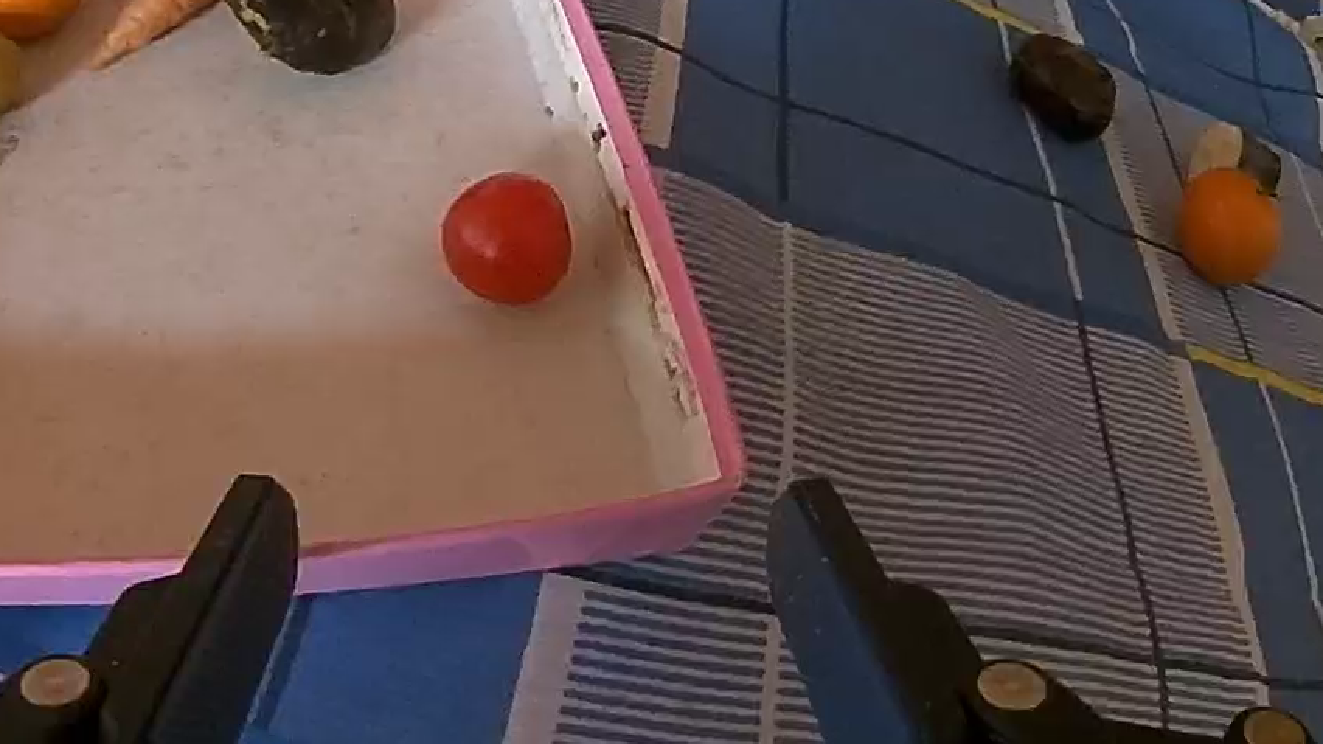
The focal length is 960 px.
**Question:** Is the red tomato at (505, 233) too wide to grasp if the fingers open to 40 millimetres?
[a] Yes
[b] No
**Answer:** b

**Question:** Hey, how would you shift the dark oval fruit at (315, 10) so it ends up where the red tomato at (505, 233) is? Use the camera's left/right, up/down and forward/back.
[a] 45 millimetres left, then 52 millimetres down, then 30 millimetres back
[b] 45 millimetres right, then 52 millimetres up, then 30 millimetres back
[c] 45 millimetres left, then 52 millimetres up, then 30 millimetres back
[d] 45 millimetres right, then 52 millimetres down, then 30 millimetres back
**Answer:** d

